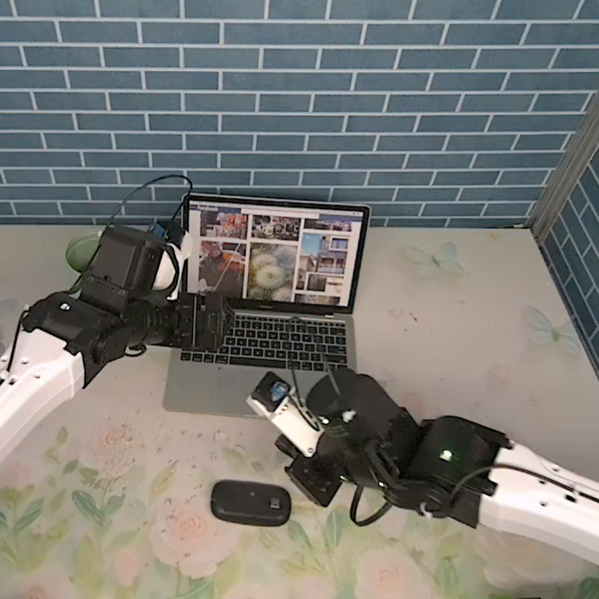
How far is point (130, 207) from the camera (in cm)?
123.6
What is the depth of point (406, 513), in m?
0.886
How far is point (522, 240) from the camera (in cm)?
124.5
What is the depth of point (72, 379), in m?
0.551
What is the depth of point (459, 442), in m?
0.544
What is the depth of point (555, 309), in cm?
113.5
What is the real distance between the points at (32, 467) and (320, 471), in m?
0.457
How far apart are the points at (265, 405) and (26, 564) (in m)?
0.426
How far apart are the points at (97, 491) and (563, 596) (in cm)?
63.8
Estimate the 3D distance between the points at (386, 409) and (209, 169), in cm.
68.9
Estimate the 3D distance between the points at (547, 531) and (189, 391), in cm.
59.6
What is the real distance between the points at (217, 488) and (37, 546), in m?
0.257
